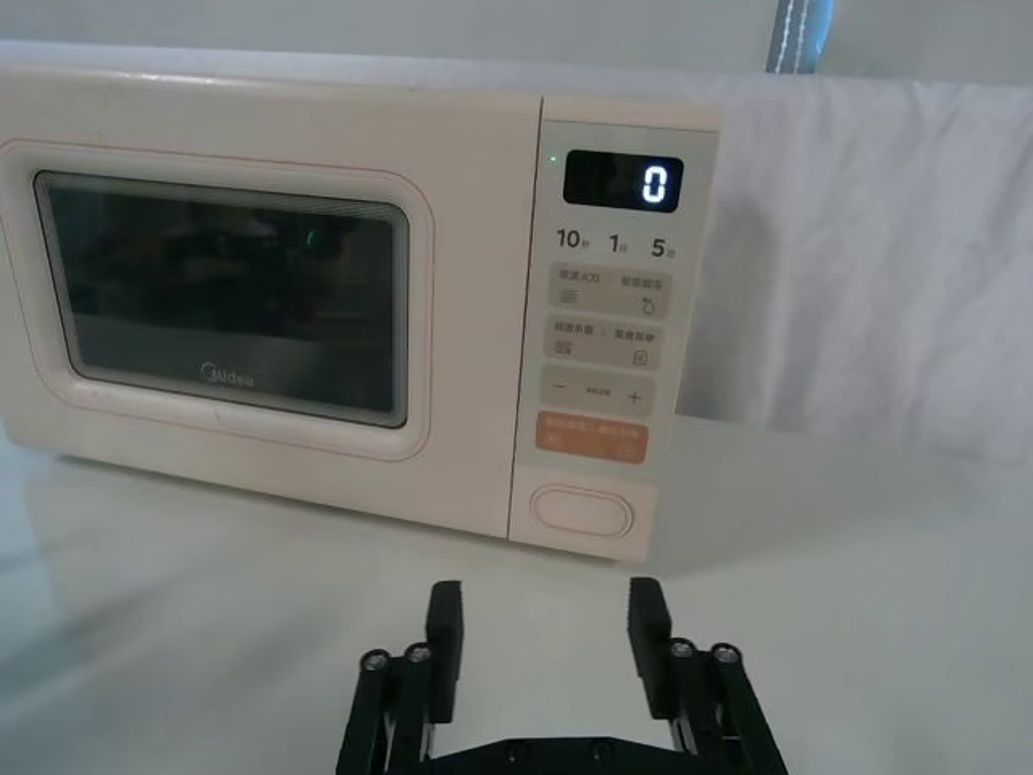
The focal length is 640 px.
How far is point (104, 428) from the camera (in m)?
0.404
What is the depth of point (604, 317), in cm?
31.1
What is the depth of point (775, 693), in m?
0.301
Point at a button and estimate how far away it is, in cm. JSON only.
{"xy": [583, 511], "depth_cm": 35.4}
